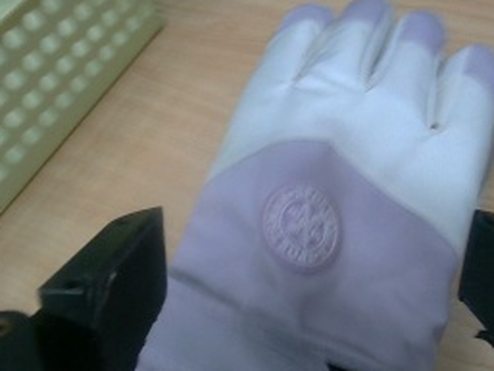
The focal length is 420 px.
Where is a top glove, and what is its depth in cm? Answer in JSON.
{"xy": [327, 239], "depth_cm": 13.4}
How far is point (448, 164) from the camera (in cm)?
14.4
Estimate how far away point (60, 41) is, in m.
0.243
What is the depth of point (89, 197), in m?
0.248
